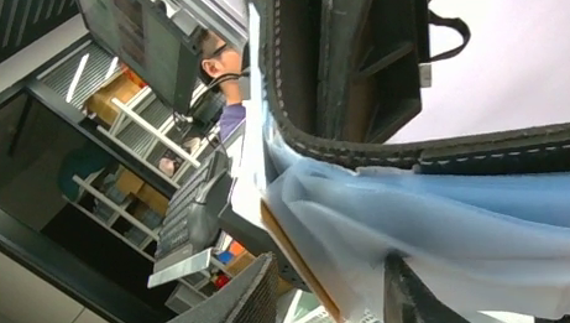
Operator: i need the depth for the point at (x=55, y=19)
Options: 107.4 centimetres | 176.3 centimetres | 475.2 centimetres | 289.4 centimetres
Robot: 475.2 centimetres
Operator: how far away is the point at (x=283, y=220) from the camera in this shot
Options: 13.9 centimetres | 58.2 centimetres | 119.2 centimetres | 28.4 centimetres
Robot: 13.9 centimetres
Operator: Along the viewing direction, how far away is the point at (x=95, y=144)?
Options: 279.2 centimetres | 456.3 centimetres
Robot: 456.3 centimetres
Operator: How distant is the point at (x=549, y=185) from the point at (x=95, y=144)?
Options: 472.5 centimetres | 279.6 centimetres
Robot: 472.5 centimetres
Operator: What distance is the point at (x=328, y=269) from the camera at?
Options: 58.3 centimetres | 14.6 centimetres | 29.2 centimetres | 7.3 centimetres
Robot: 14.6 centimetres
